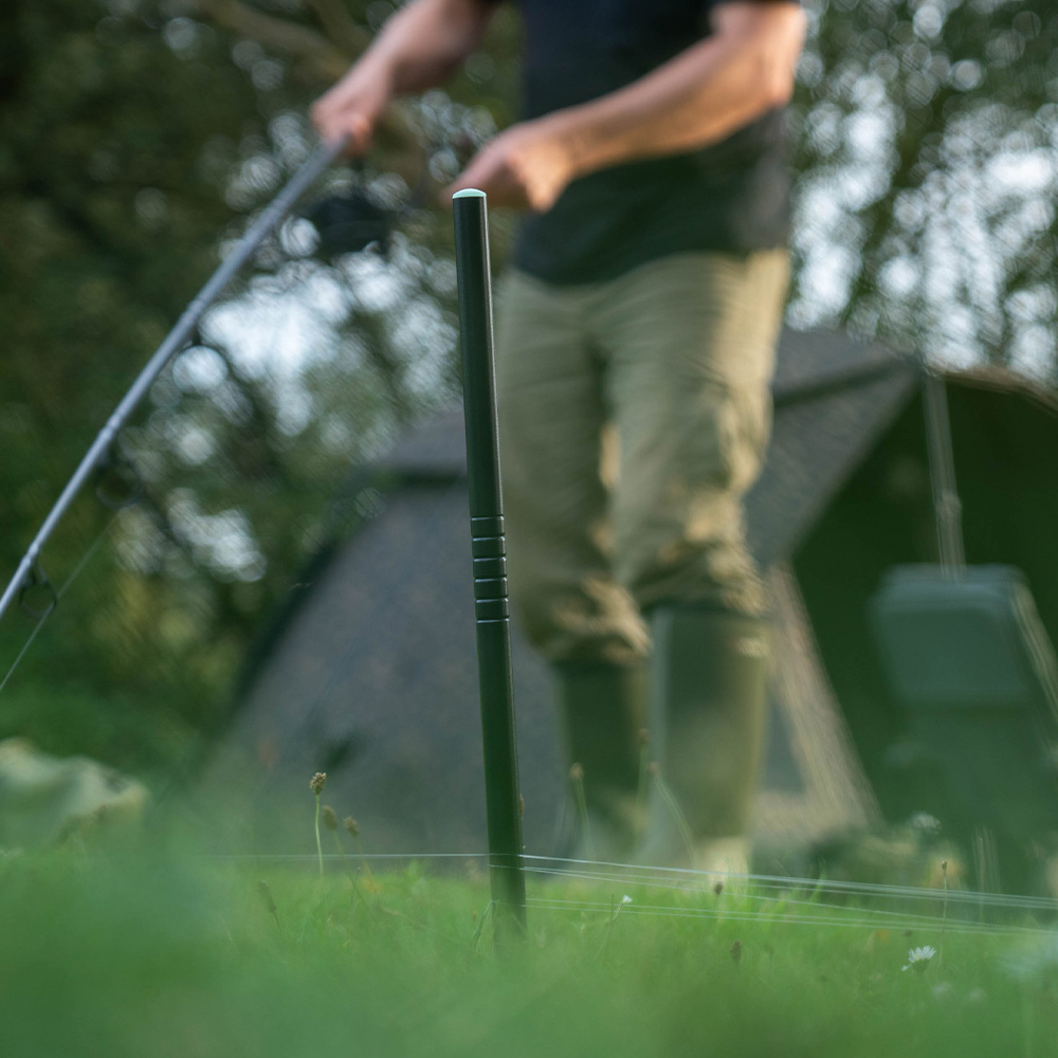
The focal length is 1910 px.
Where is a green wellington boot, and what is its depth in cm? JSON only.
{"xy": [704, 735], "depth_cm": 260.4}
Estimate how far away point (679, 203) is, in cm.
276.9
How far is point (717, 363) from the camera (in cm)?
270.8
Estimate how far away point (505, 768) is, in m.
1.70
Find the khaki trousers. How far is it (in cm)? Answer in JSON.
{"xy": [633, 443], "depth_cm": 271.7}
